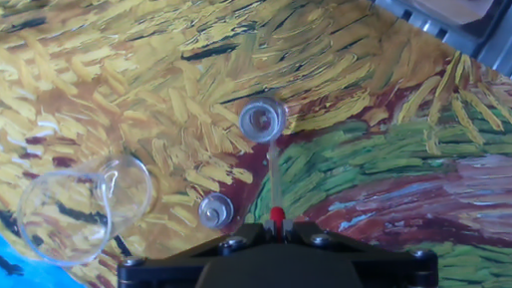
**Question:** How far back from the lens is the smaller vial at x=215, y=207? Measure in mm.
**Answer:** Maybe 483 millimetres.

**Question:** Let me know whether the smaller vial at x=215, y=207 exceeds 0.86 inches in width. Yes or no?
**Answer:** yes

